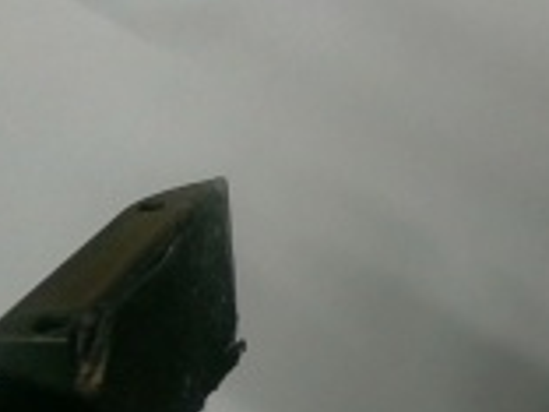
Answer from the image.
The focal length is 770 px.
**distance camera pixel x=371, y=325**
6.2in

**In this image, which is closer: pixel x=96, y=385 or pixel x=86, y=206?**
pixel x=96, y=385

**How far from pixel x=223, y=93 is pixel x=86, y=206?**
1.6in

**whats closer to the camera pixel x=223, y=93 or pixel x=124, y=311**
pixel x=124, y=311

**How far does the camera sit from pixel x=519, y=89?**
6.5in

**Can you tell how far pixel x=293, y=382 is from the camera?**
6.2in

